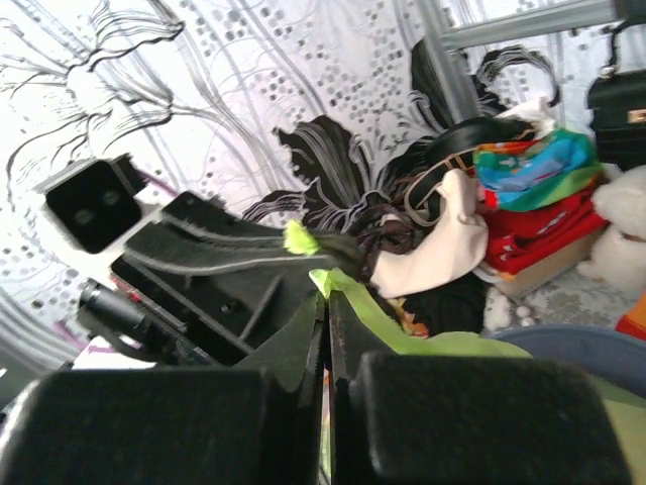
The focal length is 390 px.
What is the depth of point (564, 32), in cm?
62.8
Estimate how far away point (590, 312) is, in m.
0.659
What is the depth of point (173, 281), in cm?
18.6
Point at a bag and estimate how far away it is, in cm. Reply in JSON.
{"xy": [618, 93], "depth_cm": 54.7}
